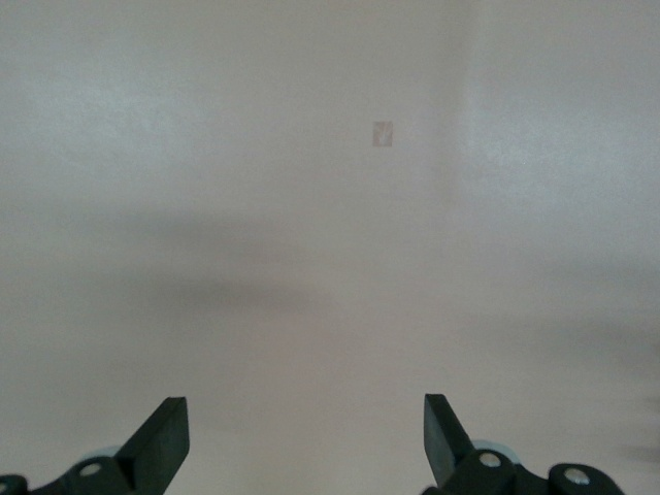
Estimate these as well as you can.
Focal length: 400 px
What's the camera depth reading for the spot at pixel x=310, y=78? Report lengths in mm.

481

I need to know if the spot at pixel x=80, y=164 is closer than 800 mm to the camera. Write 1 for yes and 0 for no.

1

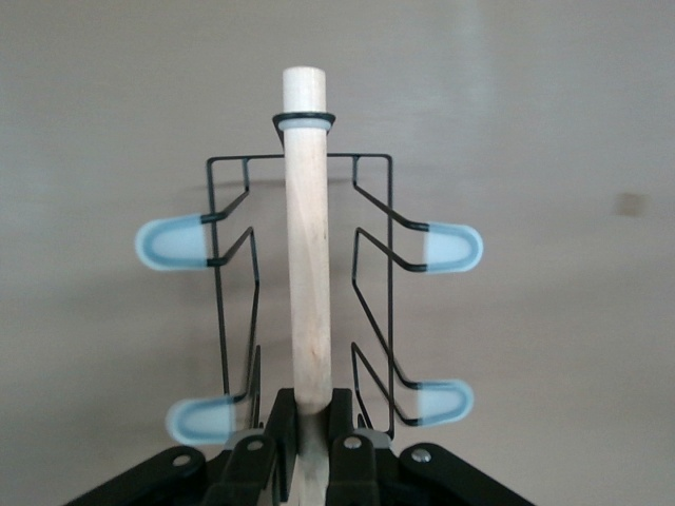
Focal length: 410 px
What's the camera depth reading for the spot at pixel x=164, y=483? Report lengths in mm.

101

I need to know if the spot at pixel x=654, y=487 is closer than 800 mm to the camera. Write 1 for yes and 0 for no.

1

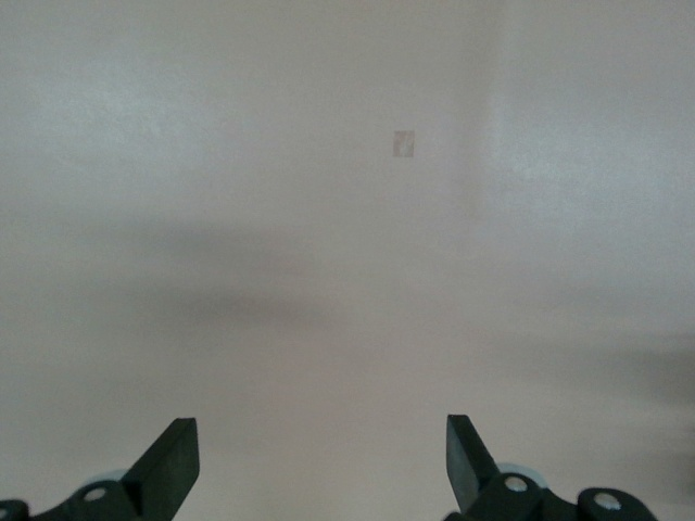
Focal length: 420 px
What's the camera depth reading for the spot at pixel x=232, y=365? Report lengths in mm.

548

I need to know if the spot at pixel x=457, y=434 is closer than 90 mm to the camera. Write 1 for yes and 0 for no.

0

